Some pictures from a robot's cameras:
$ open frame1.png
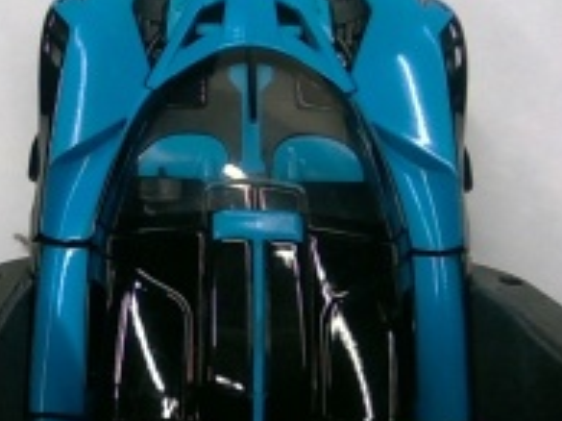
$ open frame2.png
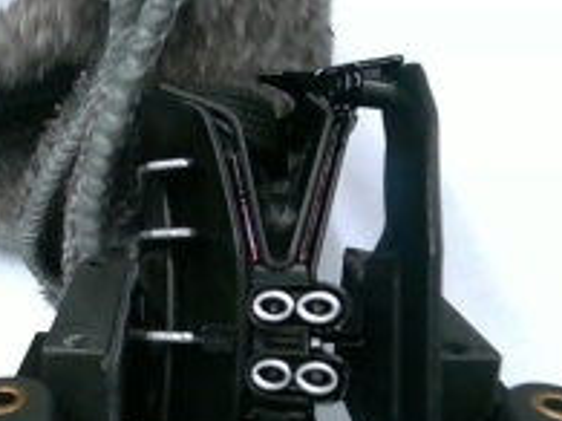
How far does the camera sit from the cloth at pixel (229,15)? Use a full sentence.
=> By my estimate, the cloth at pixel (229,15) is 6.2 inches from the camera.
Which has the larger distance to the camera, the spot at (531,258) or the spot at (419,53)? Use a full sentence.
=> Checking the spot at (531,258) against the spot at (419,53), the farther from the camera turns out to be the spot at (419,53).
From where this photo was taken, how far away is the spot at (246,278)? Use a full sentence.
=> The camera sees the spot at (246,278) at a depth of 3.3 inches.
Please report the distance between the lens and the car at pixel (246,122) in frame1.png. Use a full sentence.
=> Along the camera's viewing axis, the car at pixel (246,122) in frame1.png is 3.4 inches out.
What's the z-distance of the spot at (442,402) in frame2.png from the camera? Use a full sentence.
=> From where the picture was taken, the spot at (442,402) in frame2.png is about 3.0 inches away.
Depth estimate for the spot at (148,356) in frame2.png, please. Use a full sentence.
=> The estimated depth of the spot at (148,356) in frame2.png from the camera is 3.4 inches.
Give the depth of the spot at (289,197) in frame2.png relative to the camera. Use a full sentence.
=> The camera's distance to the spot at (289,197) in frame2.png comes out to 3.7 inches.
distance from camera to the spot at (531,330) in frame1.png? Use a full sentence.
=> Along the camera's viewing axis, the spot at (531,330) in frame1.png is 2.9 inches out.
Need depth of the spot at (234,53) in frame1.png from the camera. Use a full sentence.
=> In camera coordinates, the spot at (234,53) in frame1.png has a depth of 3.5 inches.
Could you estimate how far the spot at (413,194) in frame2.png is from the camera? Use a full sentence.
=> The range from the camera to the spot at (413,194) in frame2.png is 3.2 inches.
